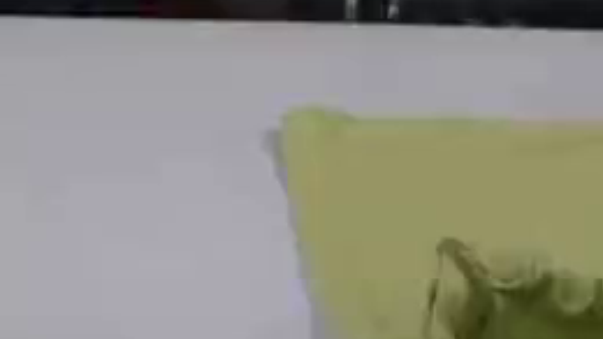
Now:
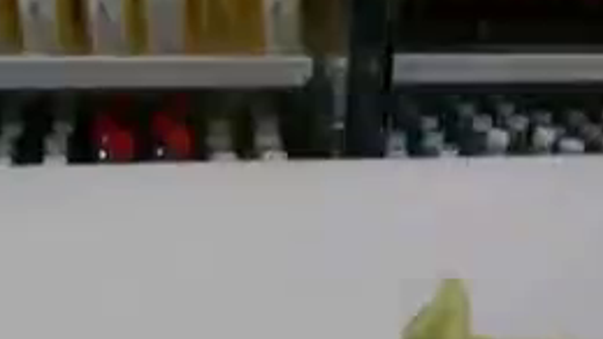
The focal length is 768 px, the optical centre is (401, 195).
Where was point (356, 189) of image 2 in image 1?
[349, 44]
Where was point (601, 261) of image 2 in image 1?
[550, 98]
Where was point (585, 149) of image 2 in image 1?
hidden
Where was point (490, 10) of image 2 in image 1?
out of view
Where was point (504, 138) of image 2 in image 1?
hidden
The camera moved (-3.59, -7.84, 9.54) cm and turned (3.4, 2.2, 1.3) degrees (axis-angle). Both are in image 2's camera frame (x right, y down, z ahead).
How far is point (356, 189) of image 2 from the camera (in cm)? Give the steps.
Same point in image 1: (349, 44)
Lens distortion: small
Corrected for the turn = (349, 44) rotated by (-3.4, -2.2, -1.3) degrees = (317, 92)
Disparity in y = 92 - 189 = -97 px
Pixels from centre = 92 - 195 = -103 px
Depth = (focal length × move down - pixels from centre × move ahead) / disparity = (768 × (-7.84) - (-103) × 9.54) / (-97) = (-6021.12 - (-982.62)) / (-97) = -5038.5 / (-97) = 51.9 cm
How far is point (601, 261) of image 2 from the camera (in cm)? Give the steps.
Same point in image 1: (550, 98)
Lens distortion: small
Corrected for the turn = (550, 98) rotated by (-3.4, -2.2, -1.3) degrees = (517, 142)
Disparity in y = 142 - 261 = -119 px
Pixels from centre = 142 - 195 = -53 px
Depth = (focal length × move down - pixels from centre × move ahead) / disparity = (768 × (-7.84) - (-53) × 9.54) / (-119) = (-6021.12 - (-505.62)) / (-119) = -5515.5 / (-119) = 46.3 cm
